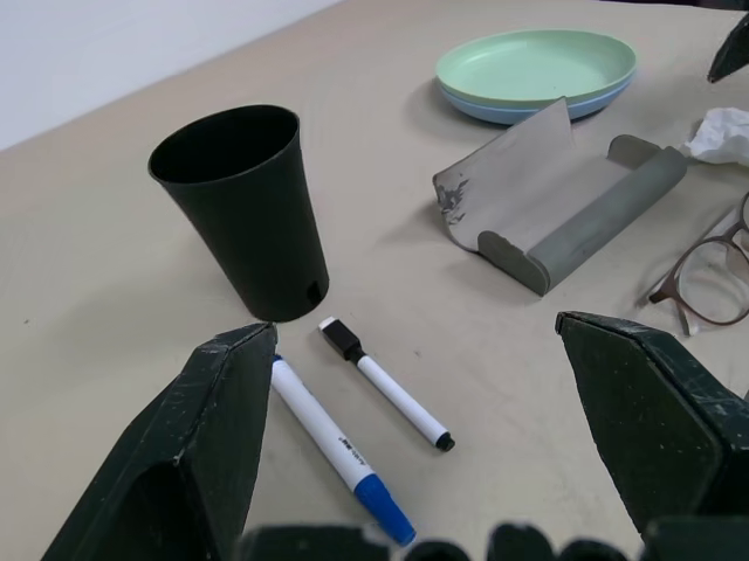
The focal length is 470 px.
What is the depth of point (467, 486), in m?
0.206
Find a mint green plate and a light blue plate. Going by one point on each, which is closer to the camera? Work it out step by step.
Mint green plate: at (533, 64), depth ≈ 48.6 cm
Light blue plate: at (503, 113), depth ≈ 40.5 cm
Comparison: 40.5 < 48.6
Closer to the camera: light blue plate
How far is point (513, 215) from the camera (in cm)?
31.8
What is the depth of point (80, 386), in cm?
27.0
